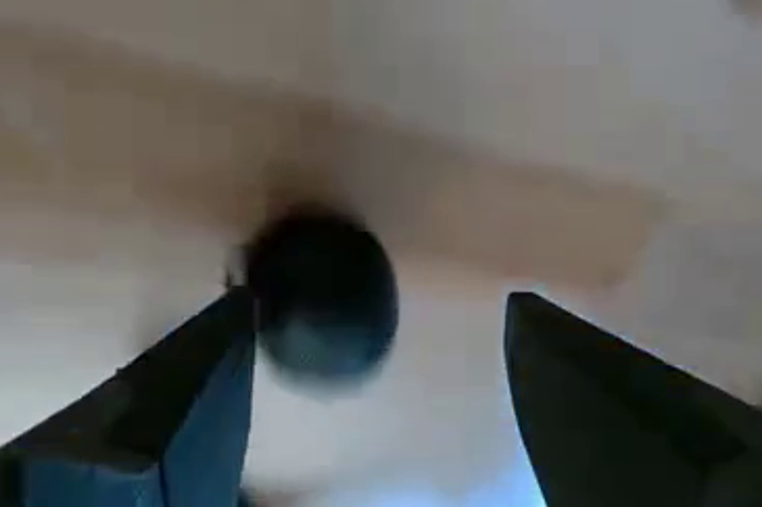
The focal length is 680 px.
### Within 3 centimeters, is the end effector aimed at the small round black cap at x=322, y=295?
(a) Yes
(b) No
(a)

